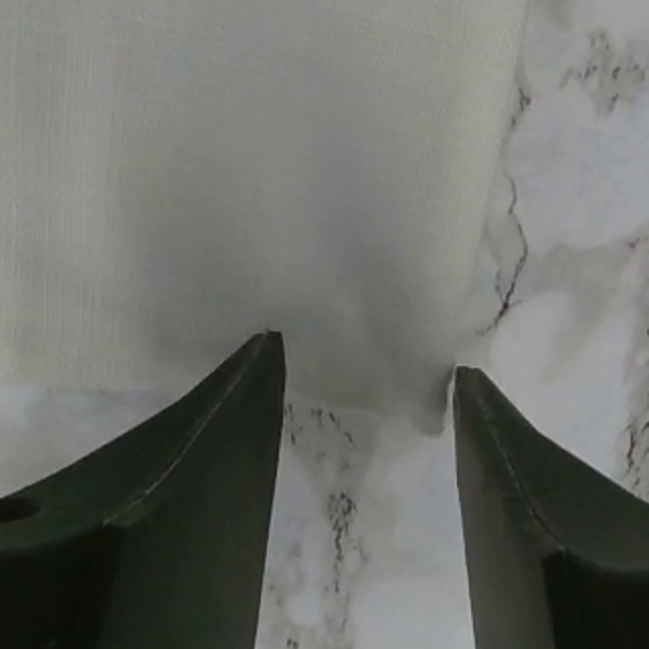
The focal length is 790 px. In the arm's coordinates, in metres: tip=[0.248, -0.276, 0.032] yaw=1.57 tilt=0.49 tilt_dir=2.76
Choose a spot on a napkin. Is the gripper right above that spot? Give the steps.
Napkin: at (112, 94)
Where the gripper would land: (350, 342)
Gap right in the picture ≈ -0.039 m
Gap up in the picture ≈ 0.053 m
Picture right, in the arm's axes = (cos(yaw), sin(yaw)) = (cos(1.57), sin(1.57)) = (0.001, 1.000)
Picture up, in the arm's axes = (-sin(yaw), cos(yaw)) = (-1.000, 0.001)
Move = gap right · picture right + gap up · picture up = -0.039 · (0.001, 1.000) + 0.053 · (-1.000, 0.001) = (-0.053, -0.039) m
Target = tip + move = (0.248, -0.276) + (-0.053, -0.039) = (0.195, -0.315) m
Length of the move = √((-0.053)² + (-0.039)²) = 0.066 m
Lined up (within 0.02 m)? 0.066 ≥ 0.02, so no
